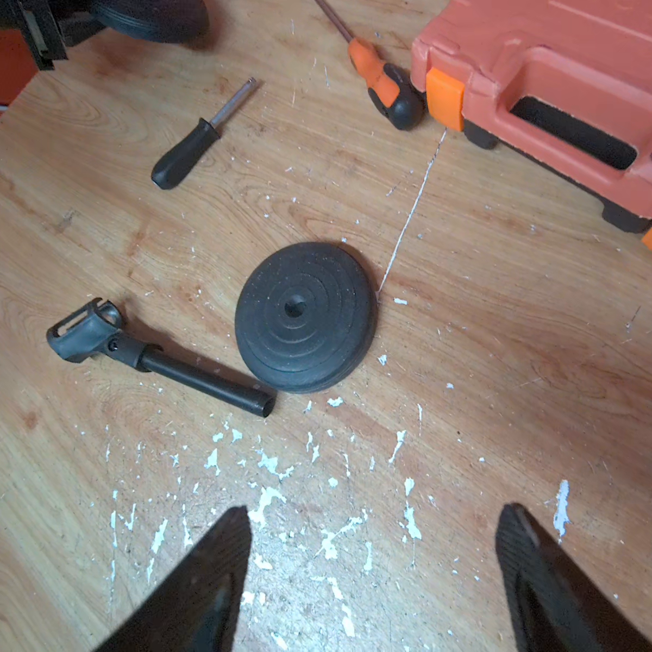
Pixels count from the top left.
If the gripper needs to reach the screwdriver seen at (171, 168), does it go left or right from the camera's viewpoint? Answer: left
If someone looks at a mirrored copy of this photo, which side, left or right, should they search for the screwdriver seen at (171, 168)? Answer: right
